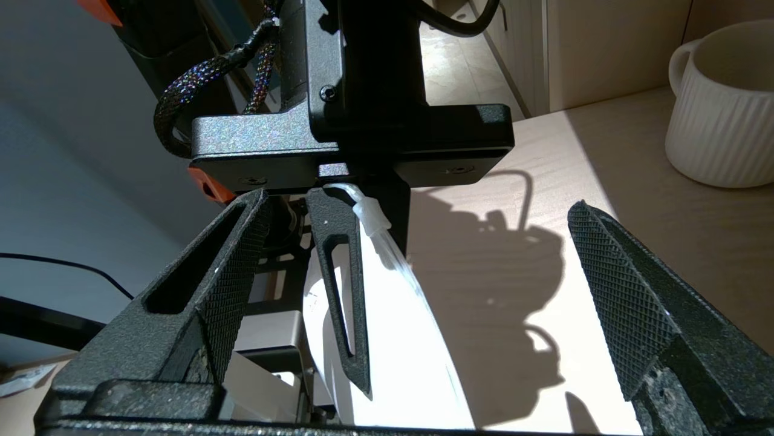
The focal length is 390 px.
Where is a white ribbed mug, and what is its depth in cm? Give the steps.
Pixel: (720, 121)
Endpoints: (719, 29), (719, 187)
Size in the image = 187 - 29 = 158 px
Actual size ≈ 12.4 cm
Depth = focal length · actual size / size in the image = 390 · 12.4 / 158 = 30.6 cm
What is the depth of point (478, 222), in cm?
38.0
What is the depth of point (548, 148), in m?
0.412
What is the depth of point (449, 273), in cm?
35.4
